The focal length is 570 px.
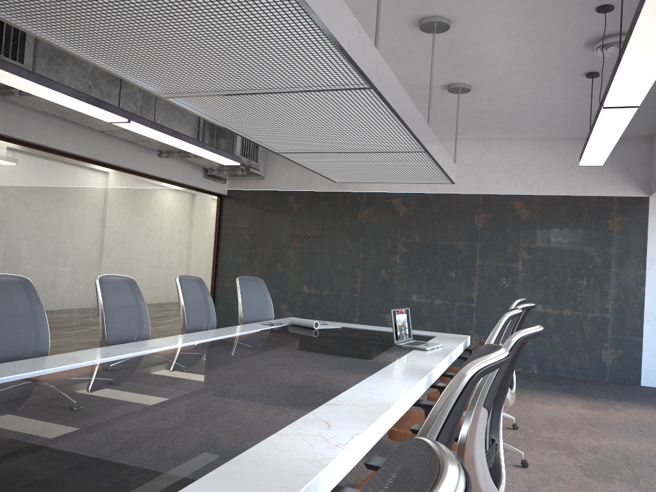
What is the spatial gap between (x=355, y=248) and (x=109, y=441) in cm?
739

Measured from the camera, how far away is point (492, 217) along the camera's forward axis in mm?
8366

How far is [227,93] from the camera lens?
3.32m

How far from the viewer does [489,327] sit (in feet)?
27.2

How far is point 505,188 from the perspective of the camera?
832 centimetres

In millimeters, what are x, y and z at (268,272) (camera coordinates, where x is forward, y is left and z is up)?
(9547, 996, -447)

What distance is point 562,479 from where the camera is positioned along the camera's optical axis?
3820mm

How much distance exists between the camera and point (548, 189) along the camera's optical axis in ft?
26.6

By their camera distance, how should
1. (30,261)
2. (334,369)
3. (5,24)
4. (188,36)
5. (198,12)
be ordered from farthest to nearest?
(30,261), (5,24), (334,369), (188,36), (198,12)

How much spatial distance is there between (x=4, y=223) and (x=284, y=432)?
17.0 ft

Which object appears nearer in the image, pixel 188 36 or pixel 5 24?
pixel 188 36

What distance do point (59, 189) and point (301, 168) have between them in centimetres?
397

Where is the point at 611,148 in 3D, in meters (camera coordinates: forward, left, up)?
(4.70, -2.34, 0.81)

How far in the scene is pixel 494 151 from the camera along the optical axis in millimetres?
8401

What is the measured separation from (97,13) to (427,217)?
6824 millimetres

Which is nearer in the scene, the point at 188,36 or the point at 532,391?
the point at 188,36

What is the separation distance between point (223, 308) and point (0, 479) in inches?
332

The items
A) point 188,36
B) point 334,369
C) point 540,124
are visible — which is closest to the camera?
point 188,36

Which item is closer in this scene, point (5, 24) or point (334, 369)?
point (334, 369)

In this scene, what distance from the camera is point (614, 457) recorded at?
4374 millimetres

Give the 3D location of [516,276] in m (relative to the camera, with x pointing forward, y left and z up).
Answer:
(8.20, -2.72, -0.44)

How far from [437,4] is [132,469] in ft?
12.8

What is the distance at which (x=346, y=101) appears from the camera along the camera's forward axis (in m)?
3.38
